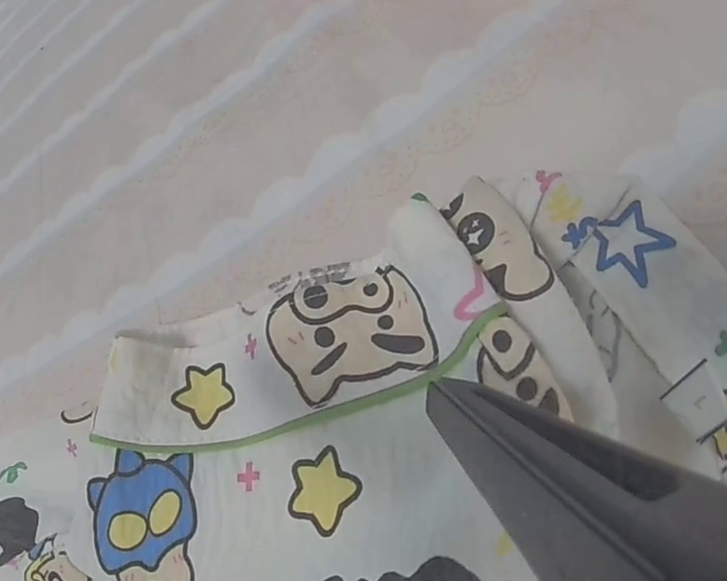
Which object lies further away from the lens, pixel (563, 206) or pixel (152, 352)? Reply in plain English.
The more distant is pixel (152, 352).
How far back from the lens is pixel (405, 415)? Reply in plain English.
About 14.7cm.
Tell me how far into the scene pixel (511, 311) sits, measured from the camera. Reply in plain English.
Approximately 13.5cm.
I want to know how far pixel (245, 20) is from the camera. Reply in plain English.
23.4cm from the camera.
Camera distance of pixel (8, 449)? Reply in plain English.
Pixel (8, 449) sits about 19.7cm away.
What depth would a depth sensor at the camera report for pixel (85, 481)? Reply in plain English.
That's 17.2cm.
